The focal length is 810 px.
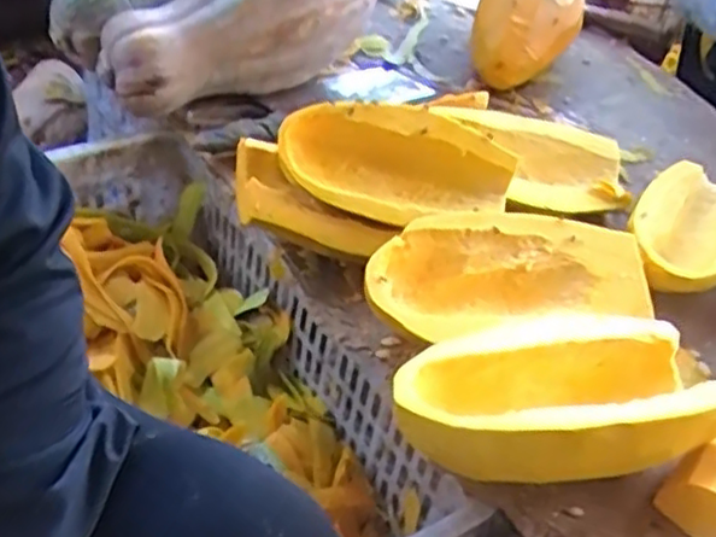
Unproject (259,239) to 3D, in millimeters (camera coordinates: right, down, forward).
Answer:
(-91, -26, 741)

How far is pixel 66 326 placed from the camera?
0.353 m

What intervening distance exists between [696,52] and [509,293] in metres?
0.728

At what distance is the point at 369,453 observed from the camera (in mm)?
688

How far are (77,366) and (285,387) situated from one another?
40.4 centimetres

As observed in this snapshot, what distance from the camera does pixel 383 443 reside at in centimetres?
66.6

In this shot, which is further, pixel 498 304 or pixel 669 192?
pixel 669 192

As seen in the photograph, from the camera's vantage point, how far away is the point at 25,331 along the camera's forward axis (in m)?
0.332

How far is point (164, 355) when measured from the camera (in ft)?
2.380

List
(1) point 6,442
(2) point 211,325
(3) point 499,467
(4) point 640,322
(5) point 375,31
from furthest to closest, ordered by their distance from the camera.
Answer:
(5) point 375,31
(2) point 211,325
(4) point 640,322
(3) point 499,467
(1) point 6,442

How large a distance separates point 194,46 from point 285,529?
53.6 centimetres

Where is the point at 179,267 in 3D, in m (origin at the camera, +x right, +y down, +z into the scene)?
(-0.183, -0.001, 0.815)

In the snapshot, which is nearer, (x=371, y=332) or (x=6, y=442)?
(x=6, y=442)

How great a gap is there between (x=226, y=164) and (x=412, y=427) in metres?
0.345

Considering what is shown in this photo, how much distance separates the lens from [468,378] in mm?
552

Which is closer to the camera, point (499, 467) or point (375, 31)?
point (499, 467)

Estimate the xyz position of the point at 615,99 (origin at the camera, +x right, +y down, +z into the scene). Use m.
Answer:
(0.311, -0.203, 1.001)

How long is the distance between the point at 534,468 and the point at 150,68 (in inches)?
20.02

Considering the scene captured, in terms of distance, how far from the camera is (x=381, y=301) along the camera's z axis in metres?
0.583

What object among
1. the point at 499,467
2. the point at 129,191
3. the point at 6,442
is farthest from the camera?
the point at 129,191

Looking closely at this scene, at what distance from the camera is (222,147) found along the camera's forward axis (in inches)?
29.20

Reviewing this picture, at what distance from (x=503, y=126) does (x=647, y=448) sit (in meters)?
0.392

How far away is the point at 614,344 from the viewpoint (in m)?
0.565
